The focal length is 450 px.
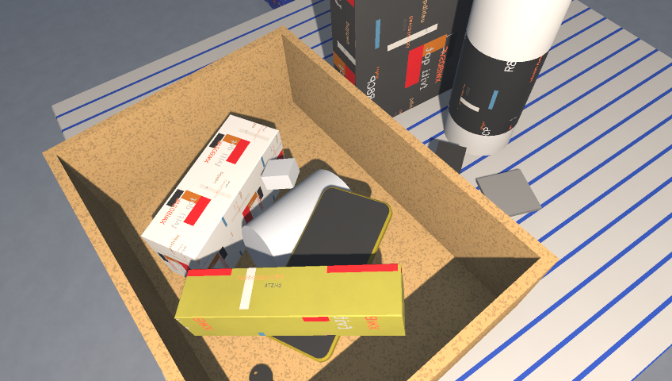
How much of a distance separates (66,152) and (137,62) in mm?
1855

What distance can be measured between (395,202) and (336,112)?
12.9cm

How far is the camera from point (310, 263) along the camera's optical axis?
406mm

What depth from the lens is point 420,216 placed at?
0.516 metres

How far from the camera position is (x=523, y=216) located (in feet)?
1.742

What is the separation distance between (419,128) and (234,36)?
34.3cm

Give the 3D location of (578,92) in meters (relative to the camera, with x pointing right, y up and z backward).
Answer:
(0.339, 0.137, -0.632)

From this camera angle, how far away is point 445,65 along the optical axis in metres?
0.595

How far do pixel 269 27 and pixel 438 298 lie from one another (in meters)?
0.508

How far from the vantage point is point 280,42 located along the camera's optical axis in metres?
0.552

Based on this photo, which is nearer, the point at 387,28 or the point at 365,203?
the point at 365,203

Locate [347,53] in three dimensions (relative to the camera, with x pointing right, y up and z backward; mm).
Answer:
(13, 154, -507)

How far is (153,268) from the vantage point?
1.680ft

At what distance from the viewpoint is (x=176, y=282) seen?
1.645 ft

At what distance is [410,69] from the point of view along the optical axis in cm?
56.2

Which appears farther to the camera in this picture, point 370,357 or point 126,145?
point 126,145

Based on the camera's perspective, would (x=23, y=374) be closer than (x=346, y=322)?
No
